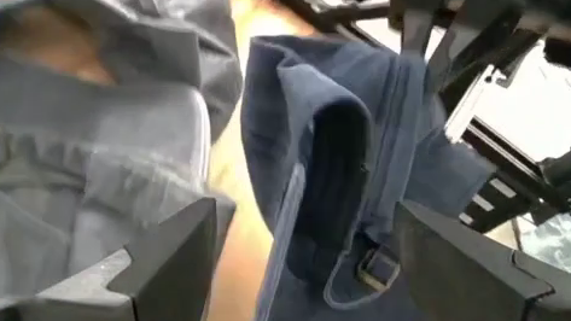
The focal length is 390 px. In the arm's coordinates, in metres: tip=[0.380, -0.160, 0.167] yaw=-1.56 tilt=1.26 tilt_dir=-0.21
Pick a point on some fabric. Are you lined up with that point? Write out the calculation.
Fabric: at (350, 152)
Where the gripper would land if lowered straight down: below the image
Error right in the image ≈ 0.035 m
Error up in the image ≈ 0.062 m
Image right, in the arm's axes = (cos(yaw), sin(yaw)) = (cos(-1.56), sin(-1.56)) = (0.011, -1.000)
Image up, in the arm's axes = (-sin(yaw), cos(yaw)) = (1.000, 0.011)
Move = error right × image right + error up × image up = 0.035 × (0.011, -1.000) + 0.062 × (1.000, 0.011) = (0.062, -0.034) m
Goal = tip + move = (0.380, -0.160) + (0.062, -0.034) = (0.442, -0.194) m
Length of the move = √(0.062² + (-0.034)²) = 0.071 m
Lined up (within 0.02 m)? 0.071 ≥ 0.02, so no
